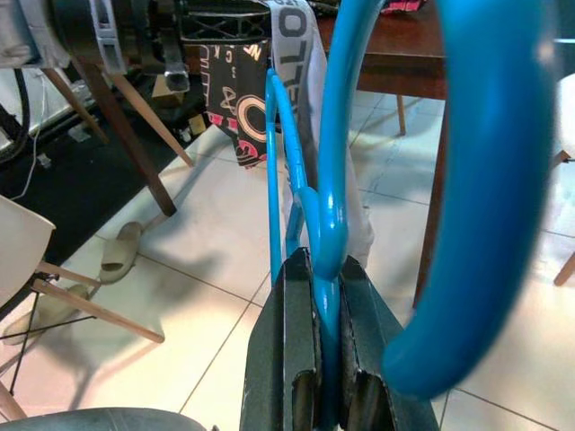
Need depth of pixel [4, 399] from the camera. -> Pixel [4, 399] sits about 79.4 cm away.
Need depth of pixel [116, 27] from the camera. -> Pixel [116, 27] sits about 19.7 cm away.
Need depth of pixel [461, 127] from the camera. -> Pixel [461, 127] sits about 4.3 cm away.
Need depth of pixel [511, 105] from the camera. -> Pixel [511, 105] sits about 3.9 cm away.
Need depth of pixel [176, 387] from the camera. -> Pixel [176, 387] sits about 88.9 cm away.
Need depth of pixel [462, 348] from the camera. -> Pixel [462, 348] sits about 4.8 cm away.
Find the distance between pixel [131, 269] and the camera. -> Its depth is about 119.0 cm.
